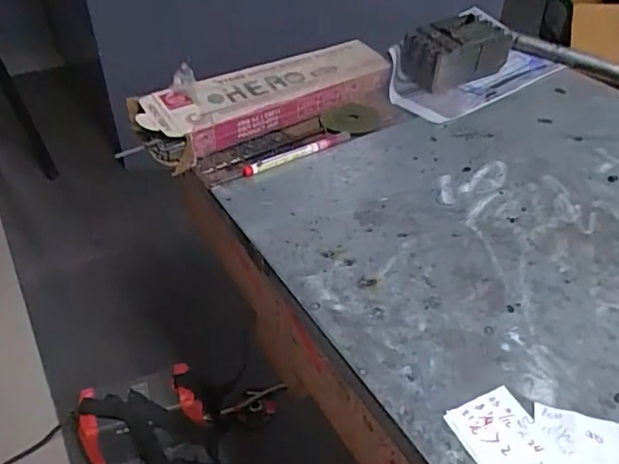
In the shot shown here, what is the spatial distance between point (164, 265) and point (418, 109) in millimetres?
1172

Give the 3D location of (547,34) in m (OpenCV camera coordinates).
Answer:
(0.390, -0.324, 0.884)

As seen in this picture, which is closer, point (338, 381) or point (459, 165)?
point (338, 381)

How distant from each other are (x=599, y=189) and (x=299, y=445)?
0.76 metres

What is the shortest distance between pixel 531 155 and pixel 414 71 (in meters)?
0.23

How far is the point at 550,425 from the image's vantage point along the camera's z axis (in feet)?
1.19

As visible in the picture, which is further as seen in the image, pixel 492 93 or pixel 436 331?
pixel 492 93

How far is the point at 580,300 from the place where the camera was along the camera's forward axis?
1.474 feet

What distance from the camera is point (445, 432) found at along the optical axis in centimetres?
35.7

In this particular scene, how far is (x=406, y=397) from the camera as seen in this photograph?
1.243 feet

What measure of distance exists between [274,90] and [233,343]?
48.18 inches

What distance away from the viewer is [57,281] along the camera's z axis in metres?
1.79

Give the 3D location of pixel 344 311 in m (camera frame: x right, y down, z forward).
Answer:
(0.028, 0.064, 0.438)

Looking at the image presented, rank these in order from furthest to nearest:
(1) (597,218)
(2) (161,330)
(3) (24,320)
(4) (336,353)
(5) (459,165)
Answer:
(3) (24,320)
(2) (161,330)
(5) (459,165)
(1) (597,218)
(4) (336,353)

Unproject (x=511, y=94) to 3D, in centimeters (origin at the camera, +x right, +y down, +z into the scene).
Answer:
(27.3, -18.6, 72.9)

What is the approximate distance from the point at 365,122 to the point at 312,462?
2.228 feet

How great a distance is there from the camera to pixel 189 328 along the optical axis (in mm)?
1734

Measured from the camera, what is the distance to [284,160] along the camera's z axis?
0.61 m

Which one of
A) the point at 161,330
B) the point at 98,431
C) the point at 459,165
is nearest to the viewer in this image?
the point at 459,165

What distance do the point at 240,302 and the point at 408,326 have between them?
1.33 m

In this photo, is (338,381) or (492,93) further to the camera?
(492,93)

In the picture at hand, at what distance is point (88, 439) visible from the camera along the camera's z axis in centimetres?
95.8

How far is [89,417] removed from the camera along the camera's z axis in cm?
94.9
